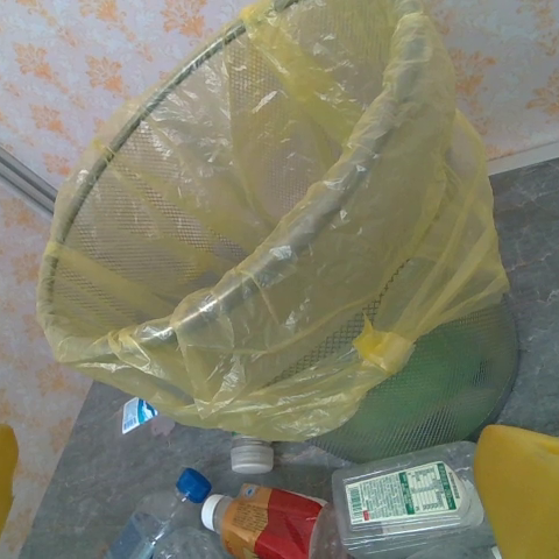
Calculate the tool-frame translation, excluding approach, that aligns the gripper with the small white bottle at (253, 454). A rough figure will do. 1 centimeter right; 26 centimeters down
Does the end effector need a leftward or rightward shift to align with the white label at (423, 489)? right
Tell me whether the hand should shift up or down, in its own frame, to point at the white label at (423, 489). down
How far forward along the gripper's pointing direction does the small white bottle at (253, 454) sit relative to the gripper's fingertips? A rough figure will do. about 24 centimeters
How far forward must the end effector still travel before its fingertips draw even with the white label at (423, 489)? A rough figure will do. about 13 centimeters
